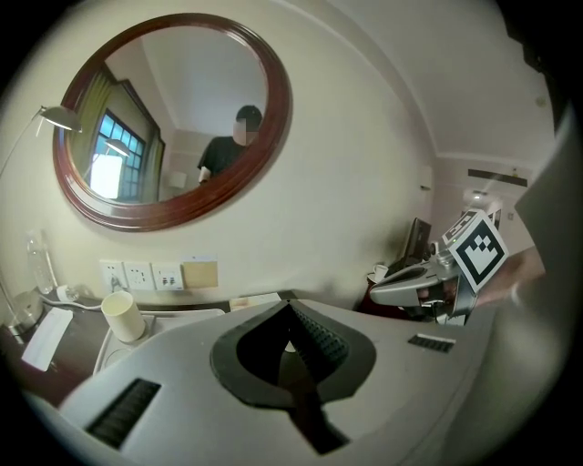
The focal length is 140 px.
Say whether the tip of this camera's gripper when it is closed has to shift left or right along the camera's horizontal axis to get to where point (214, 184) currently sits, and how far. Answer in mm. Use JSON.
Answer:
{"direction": "left", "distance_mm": 200}

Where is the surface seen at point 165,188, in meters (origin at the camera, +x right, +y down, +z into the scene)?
(-0.309, -0.105, 0.269)

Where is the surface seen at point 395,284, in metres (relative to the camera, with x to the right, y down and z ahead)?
(0.154, 0.078, 0.159)

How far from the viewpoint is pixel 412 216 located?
4.081ft

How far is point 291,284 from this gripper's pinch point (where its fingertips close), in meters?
0.477

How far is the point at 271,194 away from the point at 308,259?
0.310 m

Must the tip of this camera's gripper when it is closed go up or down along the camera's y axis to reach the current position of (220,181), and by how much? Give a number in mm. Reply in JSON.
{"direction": "up", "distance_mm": 182}

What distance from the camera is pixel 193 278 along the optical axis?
14.28 inches

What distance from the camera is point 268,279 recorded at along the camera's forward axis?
1.626ft

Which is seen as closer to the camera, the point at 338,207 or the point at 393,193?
the point at 338,207

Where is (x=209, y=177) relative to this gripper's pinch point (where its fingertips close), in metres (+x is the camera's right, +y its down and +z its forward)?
(-0.214, -0.193, 0.206)

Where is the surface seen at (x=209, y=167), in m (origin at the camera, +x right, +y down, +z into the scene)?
(-0.207, -0.166, 0.311)

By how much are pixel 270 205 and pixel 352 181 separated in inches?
16.87

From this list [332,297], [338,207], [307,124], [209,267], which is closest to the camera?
[209,267]

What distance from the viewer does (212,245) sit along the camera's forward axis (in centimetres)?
37.6

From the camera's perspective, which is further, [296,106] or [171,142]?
[296,106]

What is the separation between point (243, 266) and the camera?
0.438 m

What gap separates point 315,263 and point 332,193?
31.3cm

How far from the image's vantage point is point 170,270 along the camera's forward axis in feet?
1.048

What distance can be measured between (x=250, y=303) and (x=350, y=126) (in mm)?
846

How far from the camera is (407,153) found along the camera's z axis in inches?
36.10

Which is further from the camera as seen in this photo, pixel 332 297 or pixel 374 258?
pixel 374 258

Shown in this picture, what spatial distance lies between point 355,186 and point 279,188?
16.11 inches

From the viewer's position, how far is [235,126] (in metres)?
0.316

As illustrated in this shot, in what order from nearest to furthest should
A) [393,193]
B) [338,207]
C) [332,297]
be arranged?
1. [338,207]
2. [332,297]
3. [393,193]

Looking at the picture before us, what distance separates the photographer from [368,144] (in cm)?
60.5

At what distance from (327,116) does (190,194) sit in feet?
1.876
